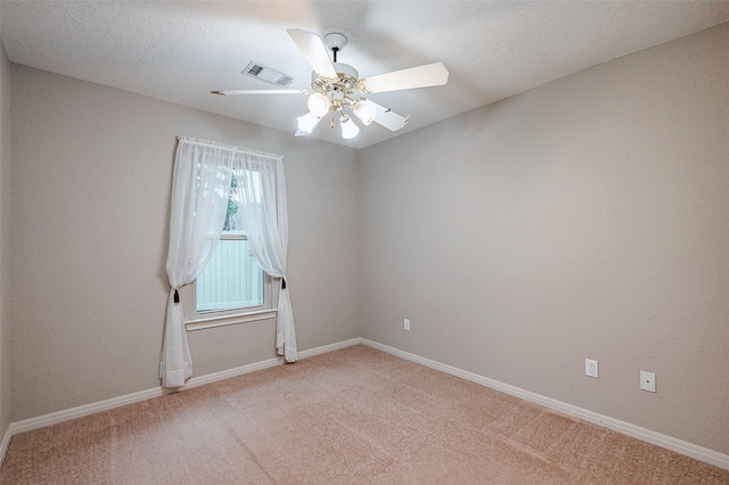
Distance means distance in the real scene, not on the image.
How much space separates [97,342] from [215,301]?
3.09ft

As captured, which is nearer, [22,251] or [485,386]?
[22,251]

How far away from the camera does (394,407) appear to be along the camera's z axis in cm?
271

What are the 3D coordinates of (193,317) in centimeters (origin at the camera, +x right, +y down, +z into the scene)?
(-156, 68, 314)

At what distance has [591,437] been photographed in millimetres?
2252

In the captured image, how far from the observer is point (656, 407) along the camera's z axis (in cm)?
218

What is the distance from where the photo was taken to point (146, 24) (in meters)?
2.00

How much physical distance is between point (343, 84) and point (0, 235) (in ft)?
7.51

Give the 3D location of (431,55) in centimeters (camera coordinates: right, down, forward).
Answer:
(45, -127, 232)

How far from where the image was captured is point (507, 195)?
9.71 ft

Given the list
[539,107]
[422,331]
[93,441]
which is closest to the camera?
[93,441]

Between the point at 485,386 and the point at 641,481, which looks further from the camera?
the point at 485,386

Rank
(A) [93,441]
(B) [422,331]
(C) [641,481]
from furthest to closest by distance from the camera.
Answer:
1. (B) [422,331]
2. (A) [93,441]
3. (C) [641,481]

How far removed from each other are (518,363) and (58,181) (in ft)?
12.6

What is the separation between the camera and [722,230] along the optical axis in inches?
77.5

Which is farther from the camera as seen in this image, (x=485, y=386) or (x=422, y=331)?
(x=422, y=331)

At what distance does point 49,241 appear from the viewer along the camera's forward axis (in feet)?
8.14

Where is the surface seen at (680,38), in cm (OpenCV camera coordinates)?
(194, -125, 211)

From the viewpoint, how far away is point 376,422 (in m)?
2.47

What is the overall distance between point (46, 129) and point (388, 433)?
3.24 meters

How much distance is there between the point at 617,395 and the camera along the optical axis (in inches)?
92.1

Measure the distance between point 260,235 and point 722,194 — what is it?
3478 millimetres

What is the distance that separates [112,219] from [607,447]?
3.85 m
